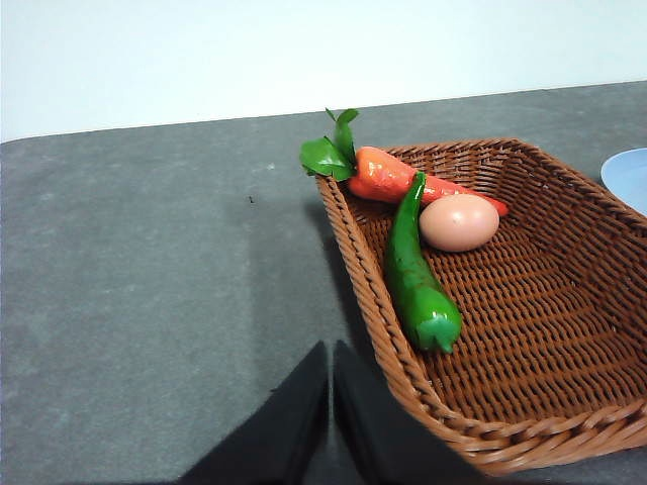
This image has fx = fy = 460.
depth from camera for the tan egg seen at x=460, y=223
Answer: The tan egg seen at x=460, y=223 sits about 337 millimetres away.
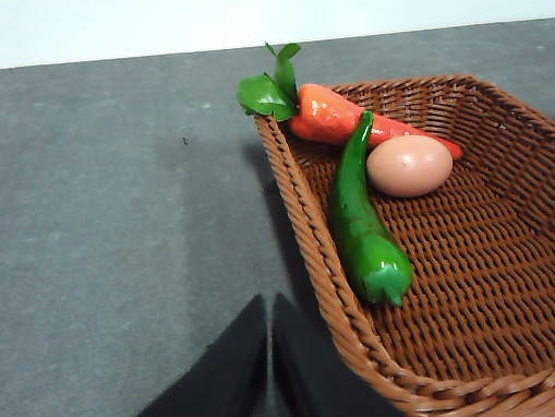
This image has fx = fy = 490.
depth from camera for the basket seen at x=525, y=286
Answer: The basket seen at x=525, y=286 sits about 291 millimetres away.
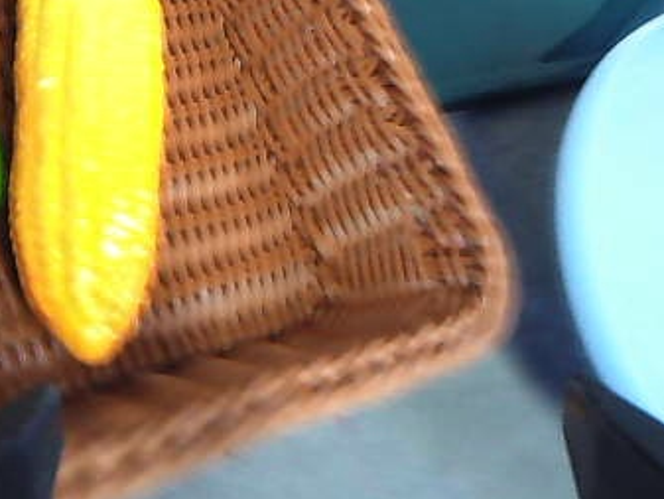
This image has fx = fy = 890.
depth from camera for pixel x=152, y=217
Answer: Pixel x=152, y=217 sits about 268 millimetres away.
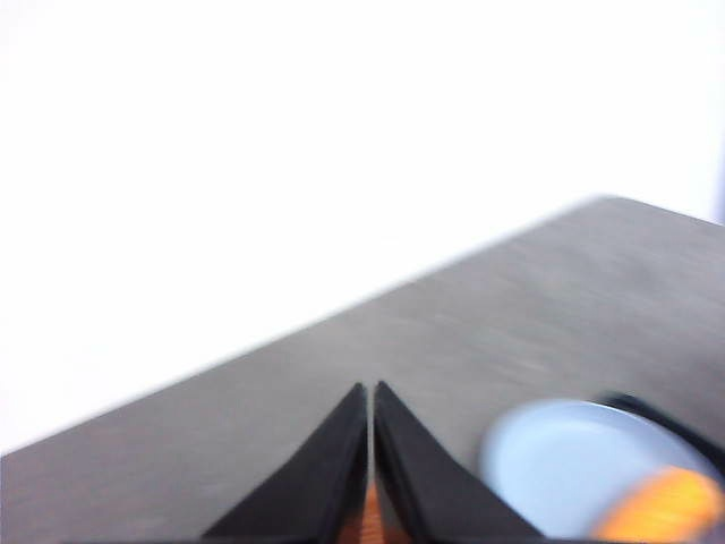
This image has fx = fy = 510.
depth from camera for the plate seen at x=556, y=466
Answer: The plate seen at x=556, y=466 sits about 535 millimetres away.
